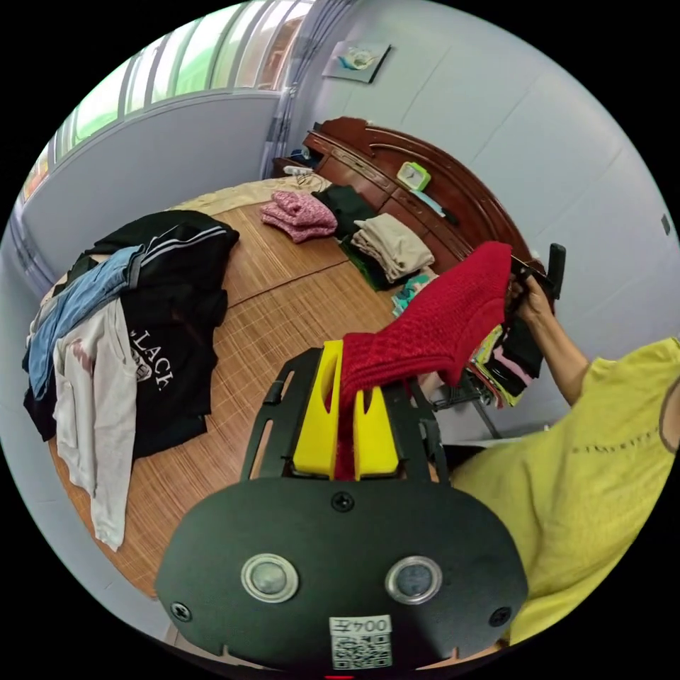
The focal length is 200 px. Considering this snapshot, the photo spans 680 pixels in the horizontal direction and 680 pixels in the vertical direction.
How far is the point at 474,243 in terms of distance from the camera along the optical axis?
117.2cm

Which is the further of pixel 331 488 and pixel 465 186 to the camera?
pixel 465 186

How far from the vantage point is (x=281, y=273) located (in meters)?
0.900

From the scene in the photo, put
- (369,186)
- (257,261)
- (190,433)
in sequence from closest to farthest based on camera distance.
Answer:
(190,433) < (257,261) < (369,186)

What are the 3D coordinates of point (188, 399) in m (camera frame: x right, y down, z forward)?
(-0.493, 0.166, 0.513)

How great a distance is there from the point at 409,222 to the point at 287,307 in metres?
1.116

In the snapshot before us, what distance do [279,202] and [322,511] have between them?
48.40 inches

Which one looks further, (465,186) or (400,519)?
(465,186)

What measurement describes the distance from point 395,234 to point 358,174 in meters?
0.857

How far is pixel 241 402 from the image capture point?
61.9 cm

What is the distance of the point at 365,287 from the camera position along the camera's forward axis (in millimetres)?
1083

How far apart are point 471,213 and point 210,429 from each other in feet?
6.356

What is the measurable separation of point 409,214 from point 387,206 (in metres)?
0.181

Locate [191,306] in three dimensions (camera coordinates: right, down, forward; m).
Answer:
(-0.519, -0.142, 0.564)

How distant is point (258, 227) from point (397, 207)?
1.005m

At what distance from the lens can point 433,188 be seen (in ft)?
3.761

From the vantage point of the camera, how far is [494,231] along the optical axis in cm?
104.8

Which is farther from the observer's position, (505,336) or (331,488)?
(505,336)

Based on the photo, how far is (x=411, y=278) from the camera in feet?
3.618

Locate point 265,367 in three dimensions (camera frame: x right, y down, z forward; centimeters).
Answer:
(-28.4, 7.1, 70.2)

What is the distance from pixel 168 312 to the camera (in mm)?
483

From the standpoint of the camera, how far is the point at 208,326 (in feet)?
2.086

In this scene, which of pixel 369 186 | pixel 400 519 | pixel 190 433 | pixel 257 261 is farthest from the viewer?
pixel 369 186
